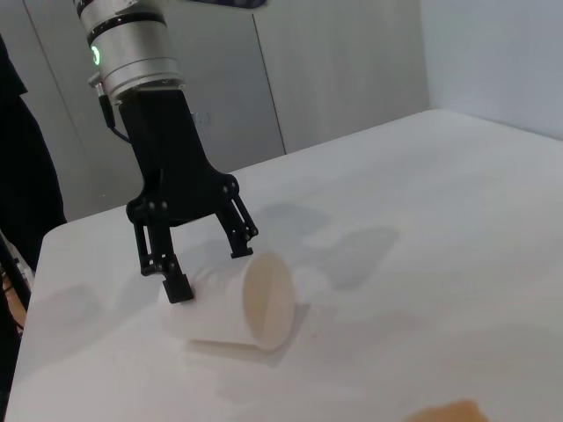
**Question:** What's the 3D distance pixel (319,127) to pixel (353,64)?
**Answer:** Straight line: 37.5 cm.

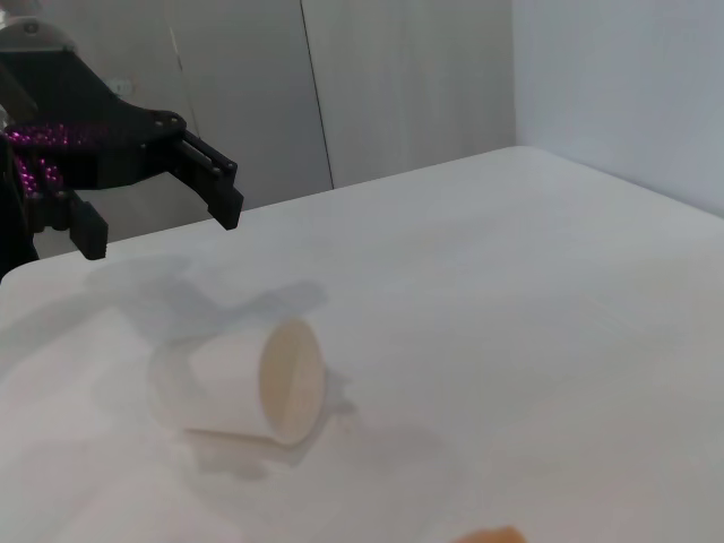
**Question:** What's the 3D distance pixel (637,342) to pixel (501,263)?
**Answer:** Straight line: 14.9 cm.

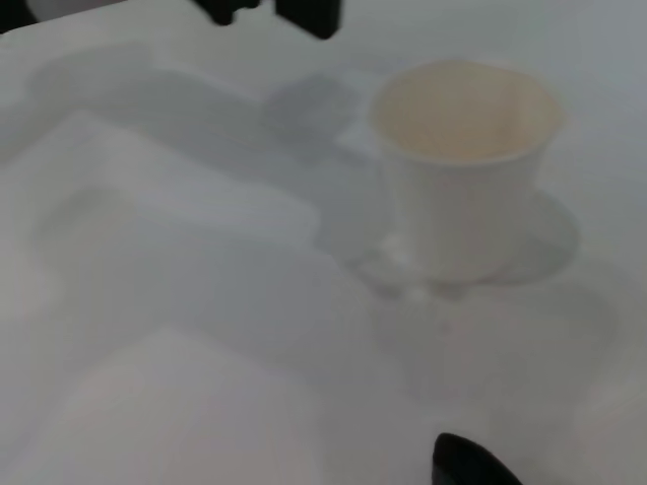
**Question:** What's the 3D distance pixel (22,66) to pixel (224,264)?
**Answer:** Straight line: 27.7 cm.

